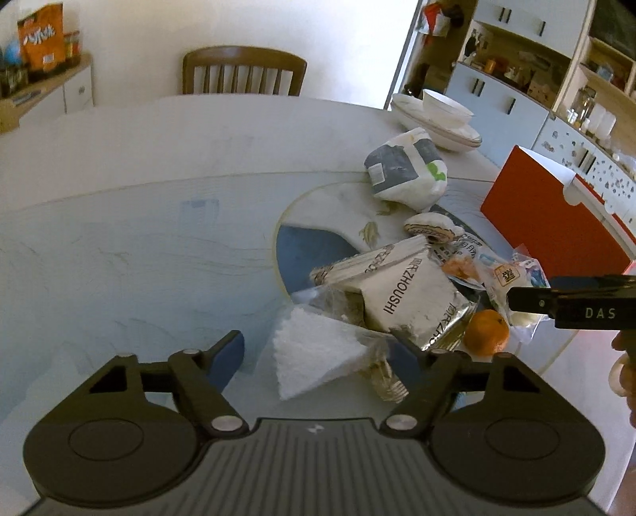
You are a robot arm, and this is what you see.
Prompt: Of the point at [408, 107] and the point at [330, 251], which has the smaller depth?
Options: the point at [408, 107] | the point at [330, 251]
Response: the point at [330, 251]

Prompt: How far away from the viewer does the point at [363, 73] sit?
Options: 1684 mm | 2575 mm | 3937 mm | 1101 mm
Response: 1101 mm

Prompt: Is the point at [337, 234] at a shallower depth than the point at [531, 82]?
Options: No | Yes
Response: Yes

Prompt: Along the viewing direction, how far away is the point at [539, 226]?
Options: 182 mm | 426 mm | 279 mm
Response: 279 mm

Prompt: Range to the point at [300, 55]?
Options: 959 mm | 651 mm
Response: 959 mm

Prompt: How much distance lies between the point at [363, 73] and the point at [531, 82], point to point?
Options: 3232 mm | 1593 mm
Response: 1593 mm

